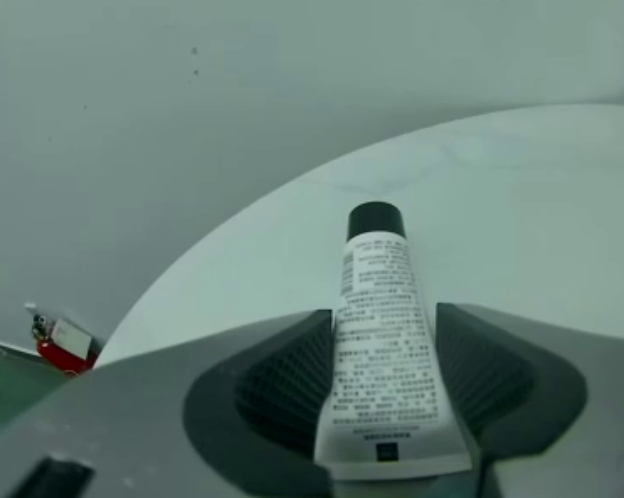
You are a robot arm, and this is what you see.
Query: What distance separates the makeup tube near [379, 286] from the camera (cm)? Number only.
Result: 10.9
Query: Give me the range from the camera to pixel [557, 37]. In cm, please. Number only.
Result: 18.5
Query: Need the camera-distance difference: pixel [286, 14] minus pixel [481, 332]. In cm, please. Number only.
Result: 16.0
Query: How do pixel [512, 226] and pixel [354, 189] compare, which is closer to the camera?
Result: pixel [512, 226]
